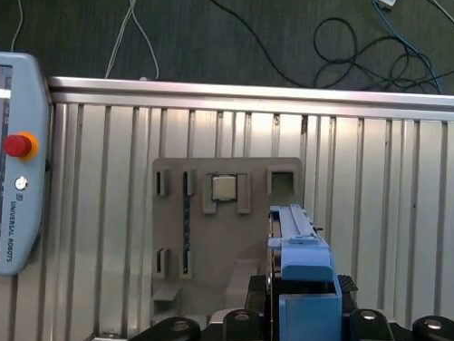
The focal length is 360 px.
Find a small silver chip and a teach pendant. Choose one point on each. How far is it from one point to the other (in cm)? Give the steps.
Small silver chip: pixel (226, 189), depth ≈ 49.1 cm
Teach pendant: pixel (10, 169), depth ≈ 47.3 cm
Offset in the image plane ≈ 28.6 cm
Depth offset = 49.1 - 47.3 = 1.8 cm
Straight-line distance = √(offset in the image plane² + depth offset²) = √(28.6² + 1.8²) = 28.7 cm
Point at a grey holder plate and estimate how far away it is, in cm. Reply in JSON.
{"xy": [258, 213], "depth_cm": 49.7}
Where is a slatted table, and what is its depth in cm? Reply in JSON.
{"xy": [440, 204], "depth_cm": 51.0}
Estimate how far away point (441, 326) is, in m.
0.110
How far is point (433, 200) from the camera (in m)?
0.510
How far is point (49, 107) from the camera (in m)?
0.491
